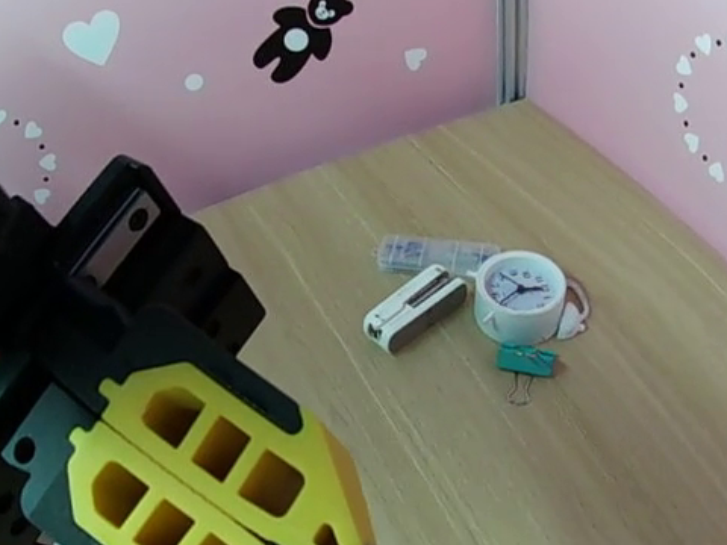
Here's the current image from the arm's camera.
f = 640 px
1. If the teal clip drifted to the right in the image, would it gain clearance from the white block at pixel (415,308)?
yes
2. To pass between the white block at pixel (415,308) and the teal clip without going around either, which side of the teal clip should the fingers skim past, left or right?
left
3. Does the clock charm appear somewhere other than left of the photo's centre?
yes
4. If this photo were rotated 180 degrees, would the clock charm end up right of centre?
no
